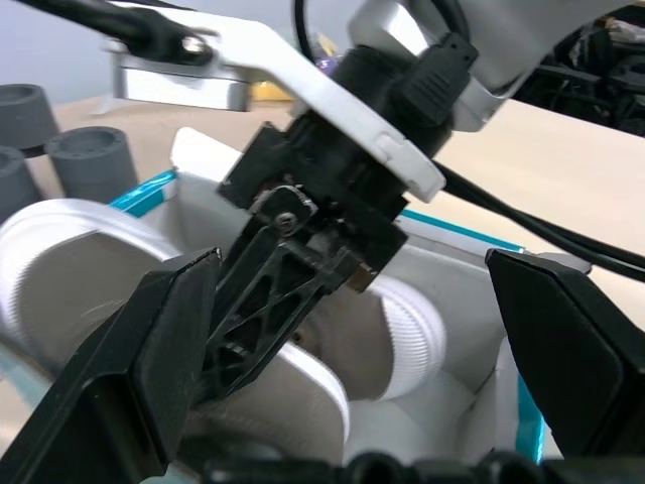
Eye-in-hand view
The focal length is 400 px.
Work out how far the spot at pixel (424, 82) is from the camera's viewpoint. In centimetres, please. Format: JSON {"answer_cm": 10.9}
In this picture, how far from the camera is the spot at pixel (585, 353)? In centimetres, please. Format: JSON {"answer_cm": 6.7}
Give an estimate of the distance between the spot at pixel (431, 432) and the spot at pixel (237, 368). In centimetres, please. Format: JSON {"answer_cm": 12.8}
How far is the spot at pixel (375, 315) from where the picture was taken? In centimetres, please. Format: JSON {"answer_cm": 17.2}
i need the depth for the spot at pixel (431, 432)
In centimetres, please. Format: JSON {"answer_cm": 19.8}
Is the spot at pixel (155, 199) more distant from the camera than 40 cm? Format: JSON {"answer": false}
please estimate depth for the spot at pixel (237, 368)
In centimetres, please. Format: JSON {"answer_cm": 11.8}
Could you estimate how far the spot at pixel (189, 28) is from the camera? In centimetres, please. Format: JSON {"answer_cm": 9.5}
